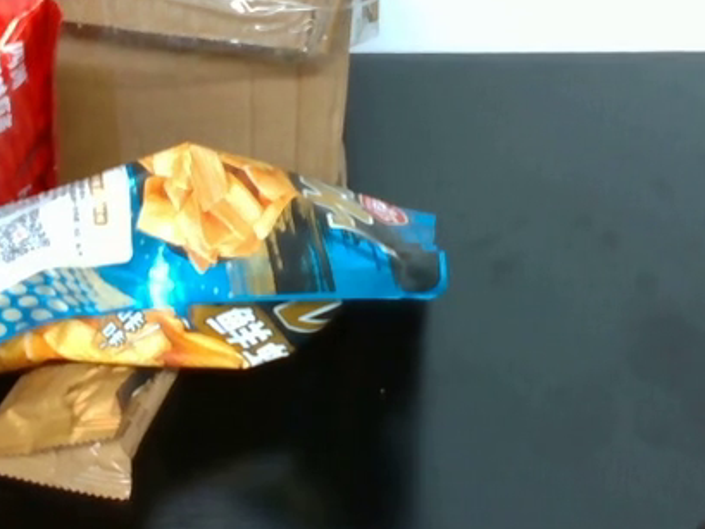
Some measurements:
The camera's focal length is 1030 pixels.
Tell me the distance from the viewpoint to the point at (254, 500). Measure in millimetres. roughly 370 mm
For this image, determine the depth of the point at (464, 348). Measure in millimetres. roughly 435 mm
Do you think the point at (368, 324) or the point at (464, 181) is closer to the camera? the point at (368, 324)
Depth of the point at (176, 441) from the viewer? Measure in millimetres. roughly 387 mm
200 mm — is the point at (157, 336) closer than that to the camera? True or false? false
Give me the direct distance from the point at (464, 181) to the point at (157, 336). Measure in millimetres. roughly 215 mm
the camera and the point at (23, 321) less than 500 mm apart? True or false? true
